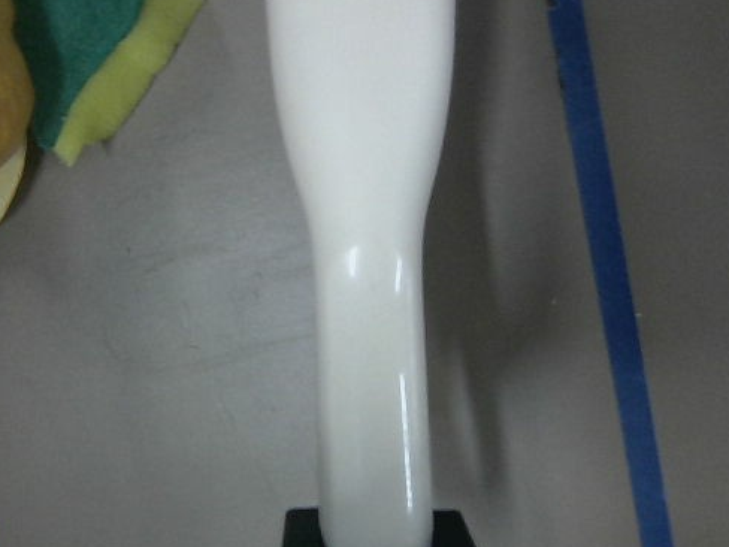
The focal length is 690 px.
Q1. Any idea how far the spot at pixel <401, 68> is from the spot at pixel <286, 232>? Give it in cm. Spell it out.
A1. ten centimetres

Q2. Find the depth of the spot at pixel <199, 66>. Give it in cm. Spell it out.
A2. twenty-two centimetres

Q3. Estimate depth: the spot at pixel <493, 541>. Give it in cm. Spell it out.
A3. twenty-three centimetres

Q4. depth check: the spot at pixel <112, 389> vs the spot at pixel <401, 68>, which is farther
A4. the spot at pixel <112, 389>

